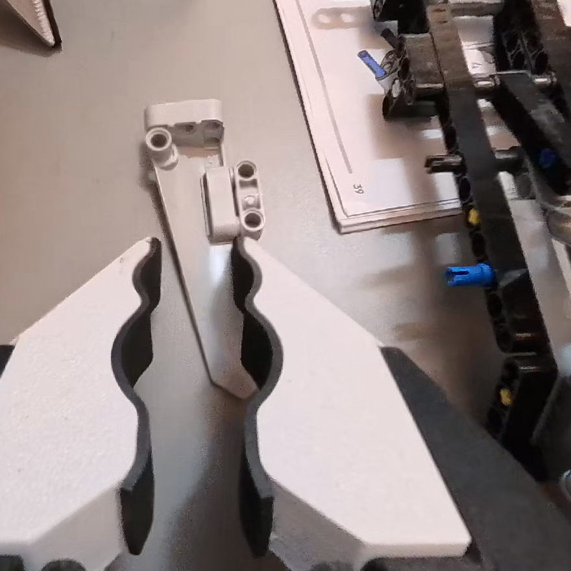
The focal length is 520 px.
How far off is pixel x=547, y=483 from whoever took this picture?
Approximately 13.5 centimeters.
I'm trying to figure out if pixel x=425, y=554 or pixel x=540, y=31 is closer to the camera. Which?
Pixel x=425, y=554.
I'd like the distance from the camera to pixel x=257, y=294.
Approximately 10.8 centimeters.
